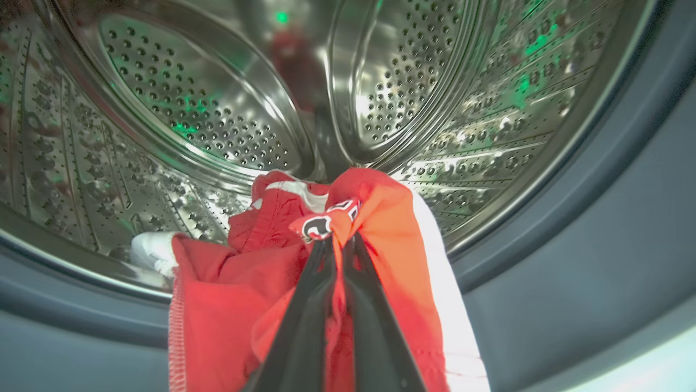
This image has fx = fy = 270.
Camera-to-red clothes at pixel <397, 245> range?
~0.10 meters
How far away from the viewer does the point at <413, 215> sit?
~0.11 meters
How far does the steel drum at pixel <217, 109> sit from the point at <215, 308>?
~0.32 meters
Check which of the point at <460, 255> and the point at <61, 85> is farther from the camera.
the point at <61, 85>
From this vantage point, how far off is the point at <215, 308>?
~0.14 meters
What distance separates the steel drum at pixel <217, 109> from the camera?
~0.37 meters
